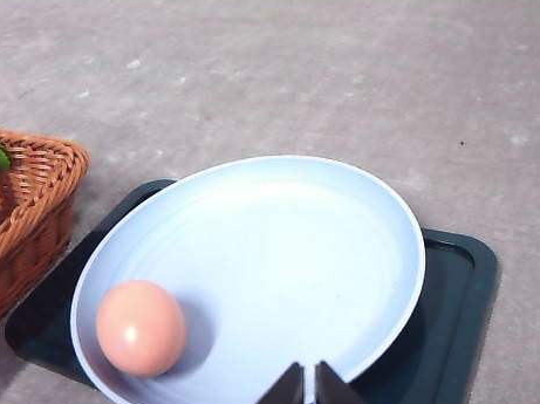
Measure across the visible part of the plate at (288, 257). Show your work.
Real size ≈ 19.2 cm
Opposite edges: (72, 337), (421, 241)
Apparent size = √((421 − 72)² + (337 − 241)²) = 362 px
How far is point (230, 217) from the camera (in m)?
0.36
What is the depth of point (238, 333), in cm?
29.5
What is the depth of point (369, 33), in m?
0.55
